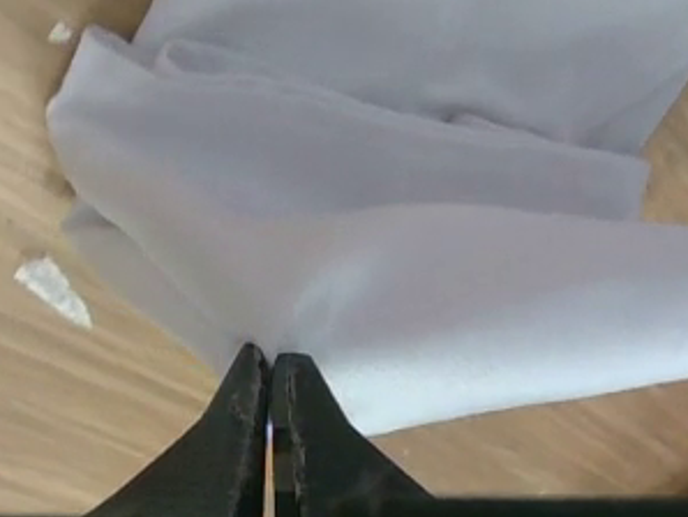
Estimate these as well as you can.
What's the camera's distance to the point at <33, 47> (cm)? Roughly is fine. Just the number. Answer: 24
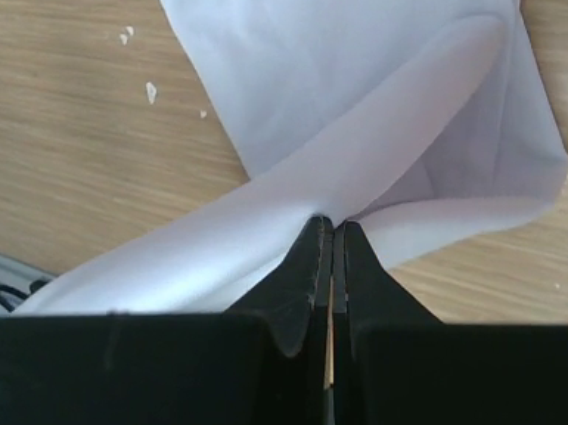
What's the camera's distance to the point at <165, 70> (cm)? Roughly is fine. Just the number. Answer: 40
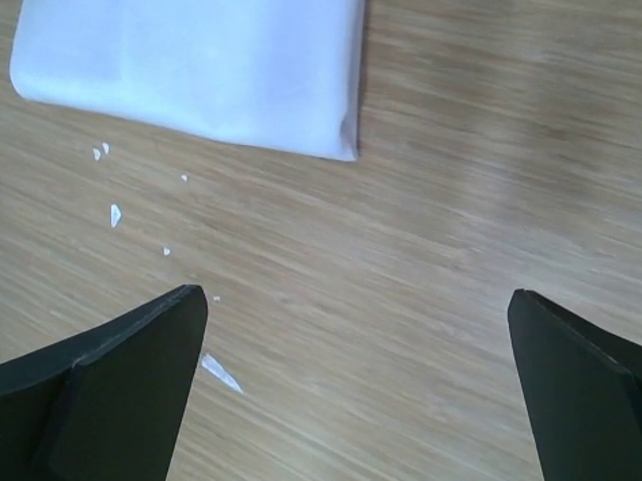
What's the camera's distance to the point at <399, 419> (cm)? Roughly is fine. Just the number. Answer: 30
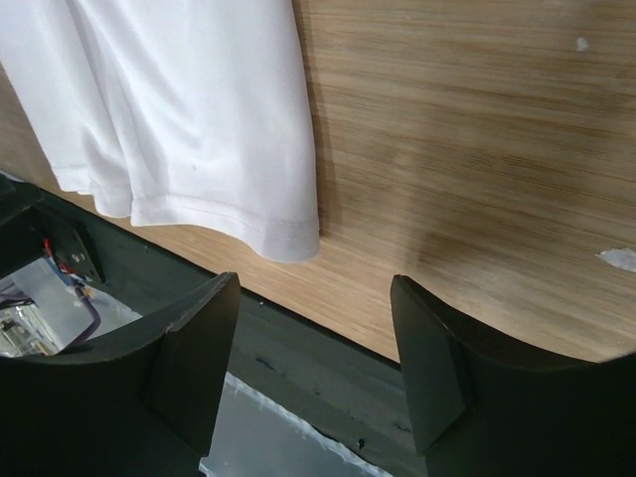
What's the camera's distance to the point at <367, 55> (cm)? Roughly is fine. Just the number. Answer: 12
